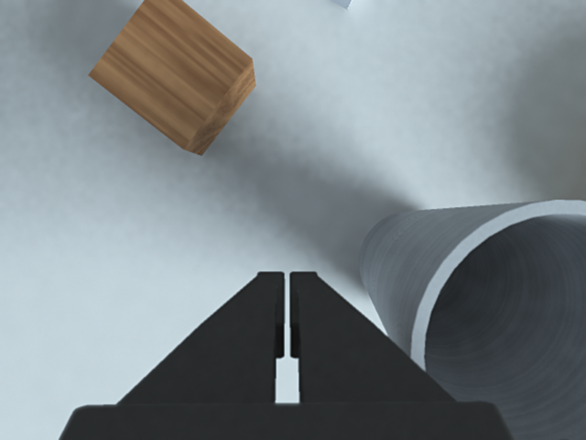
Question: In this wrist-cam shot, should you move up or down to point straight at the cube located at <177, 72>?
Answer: up

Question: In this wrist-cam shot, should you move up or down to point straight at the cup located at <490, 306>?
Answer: down

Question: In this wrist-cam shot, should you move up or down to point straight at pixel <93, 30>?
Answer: up

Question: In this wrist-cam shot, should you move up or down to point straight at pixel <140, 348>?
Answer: down

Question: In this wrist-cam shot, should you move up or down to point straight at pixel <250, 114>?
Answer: up

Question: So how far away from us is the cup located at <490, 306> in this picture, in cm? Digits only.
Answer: 15

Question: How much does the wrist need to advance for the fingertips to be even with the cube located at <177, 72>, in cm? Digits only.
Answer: 5

